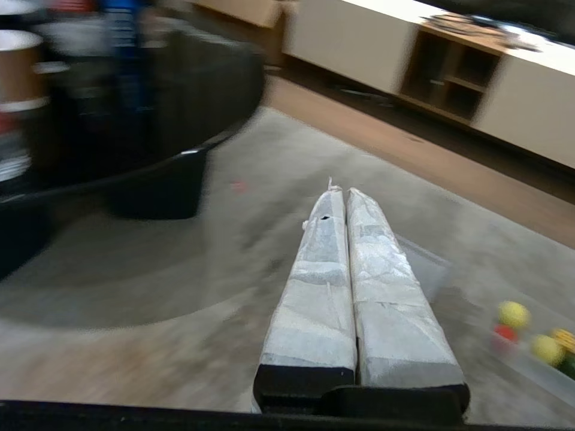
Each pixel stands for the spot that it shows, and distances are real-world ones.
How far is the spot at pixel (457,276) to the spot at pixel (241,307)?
distance from the spot at pixel (457,276) to the spot at pixel (241,307) is roughly 60.6 centimetres
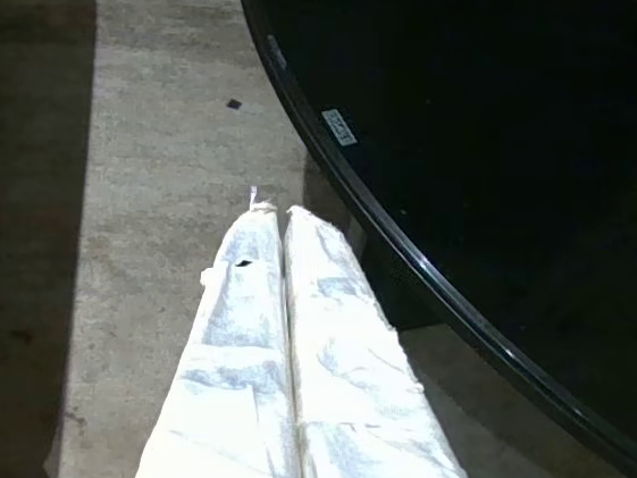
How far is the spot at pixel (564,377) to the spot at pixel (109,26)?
distance from the spot at pixel (564,377) to the spot at pixel (109,26) is roughly 85.9 centimetres
